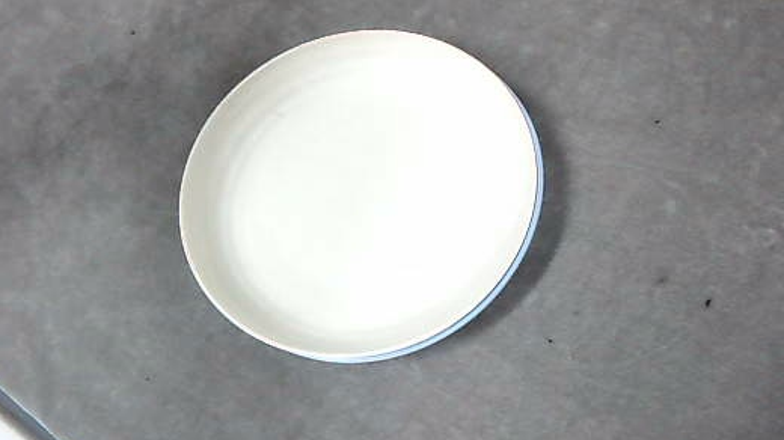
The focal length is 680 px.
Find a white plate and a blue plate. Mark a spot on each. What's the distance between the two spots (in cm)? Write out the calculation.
White plate: at (358, 190), depth ≈ 40.7 cm
Blue plate: at (531, 178), depth ≈ 36.5 cm
Difference across the image ≈ 9.5 cm
Depth difference = 40.7 - 36.5 = 4.2 cm
Straight-line distance = sqrt(difference across the image^2 + depth difference^2) = sqrt(9.5^2 + 4.2^2) = 10.4 cm
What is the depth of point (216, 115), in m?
0.423
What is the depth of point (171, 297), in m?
0.427
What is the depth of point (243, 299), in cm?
39.1
